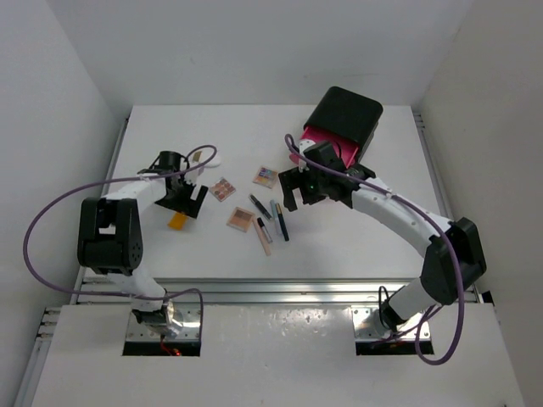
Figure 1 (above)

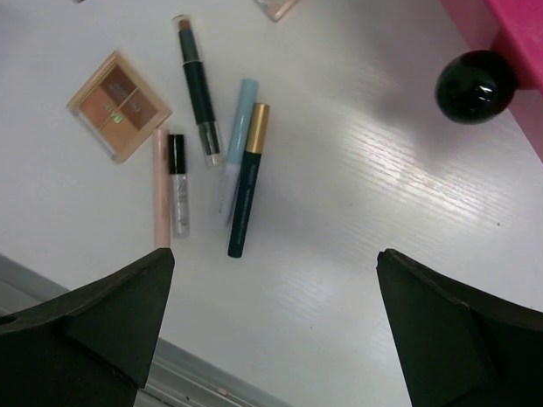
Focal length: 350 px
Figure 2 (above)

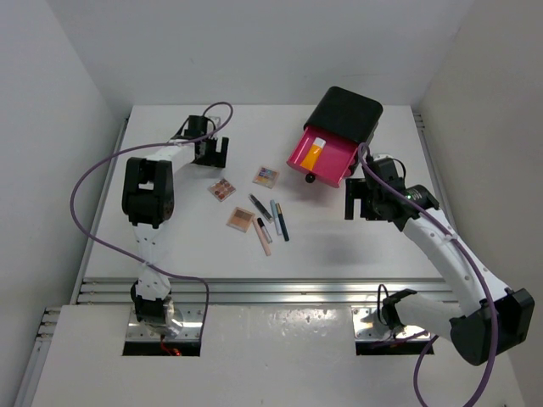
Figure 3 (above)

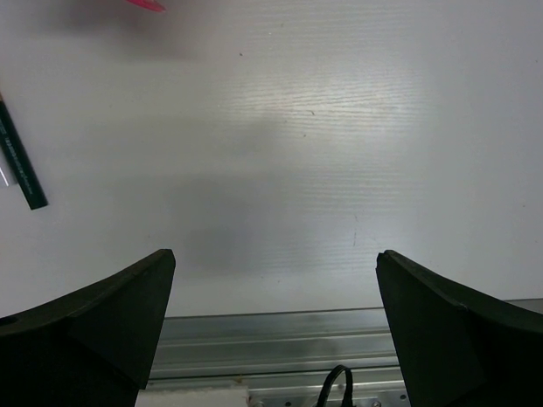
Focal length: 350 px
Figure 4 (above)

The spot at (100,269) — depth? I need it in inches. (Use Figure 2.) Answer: About 13.2 inches.
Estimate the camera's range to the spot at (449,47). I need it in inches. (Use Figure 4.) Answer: About 11.2 inches.
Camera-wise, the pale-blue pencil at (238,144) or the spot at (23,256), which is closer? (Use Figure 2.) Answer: The pale-blue pencil at (238,144).
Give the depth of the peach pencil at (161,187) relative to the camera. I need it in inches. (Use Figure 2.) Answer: About 11.9 inches.
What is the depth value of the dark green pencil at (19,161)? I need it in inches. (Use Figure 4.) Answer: About 11.5 inches.
